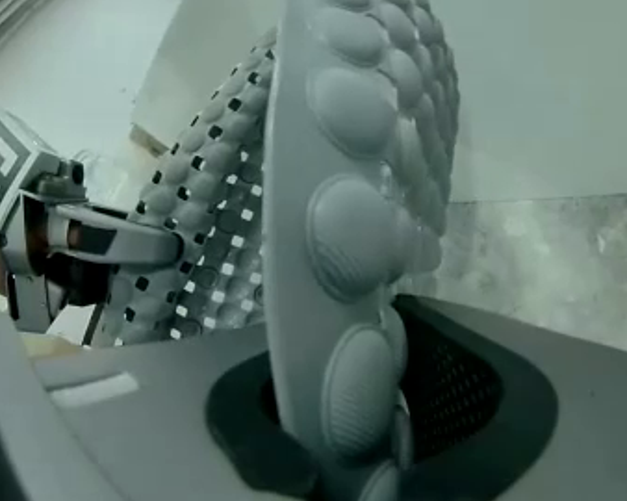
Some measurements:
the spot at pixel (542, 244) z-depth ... 34.6 cm.
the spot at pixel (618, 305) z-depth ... 24.5 cm.
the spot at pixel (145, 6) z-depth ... 252.7 cm.
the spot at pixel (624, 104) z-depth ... 15.0 cm.
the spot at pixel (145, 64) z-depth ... 276.2 cm.
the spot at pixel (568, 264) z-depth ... 31.0 cm.
